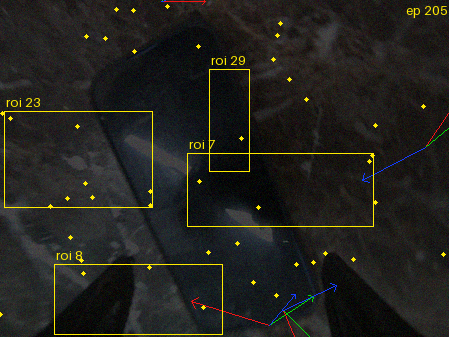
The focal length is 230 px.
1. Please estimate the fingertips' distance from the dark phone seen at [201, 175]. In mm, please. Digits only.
40
